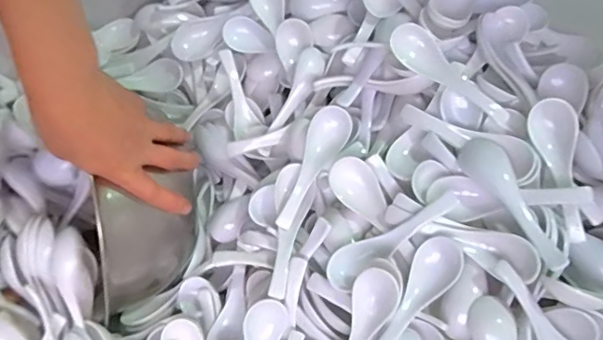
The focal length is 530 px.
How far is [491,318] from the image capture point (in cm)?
39.8

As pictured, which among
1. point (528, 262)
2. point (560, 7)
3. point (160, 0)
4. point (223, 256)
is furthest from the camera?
point (160, 0)

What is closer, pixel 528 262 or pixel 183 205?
pixel 528 262

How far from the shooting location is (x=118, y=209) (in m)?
0.481

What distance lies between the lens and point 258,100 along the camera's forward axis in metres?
0.570

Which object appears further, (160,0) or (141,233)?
(160,0)

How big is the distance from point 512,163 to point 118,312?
1.234ft

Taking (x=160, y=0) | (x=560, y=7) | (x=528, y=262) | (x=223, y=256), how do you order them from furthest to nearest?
(x=160, y=0) → (x=560, y=7) → (x=223, y=256) → (x=528, y=262)

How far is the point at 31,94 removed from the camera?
1.144ft

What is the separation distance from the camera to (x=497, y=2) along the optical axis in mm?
507

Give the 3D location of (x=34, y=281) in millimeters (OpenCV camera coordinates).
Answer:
(-229, 96, 455)

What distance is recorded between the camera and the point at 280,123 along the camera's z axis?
53.2 cm

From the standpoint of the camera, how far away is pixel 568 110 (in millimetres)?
413

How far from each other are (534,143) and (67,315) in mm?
411

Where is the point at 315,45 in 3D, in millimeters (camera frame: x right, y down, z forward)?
(14, -128, 546)

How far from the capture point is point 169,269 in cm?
50.5

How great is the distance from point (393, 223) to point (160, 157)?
0.200 meters

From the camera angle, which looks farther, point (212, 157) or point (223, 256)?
point (212, 157)

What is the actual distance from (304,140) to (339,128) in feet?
0.111

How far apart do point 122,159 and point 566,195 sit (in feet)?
1.103

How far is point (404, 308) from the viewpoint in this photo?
1.313 ft

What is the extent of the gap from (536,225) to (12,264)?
43.3 cm

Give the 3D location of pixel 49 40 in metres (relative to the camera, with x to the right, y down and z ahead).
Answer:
(-0.156, -0.080, 0.328)
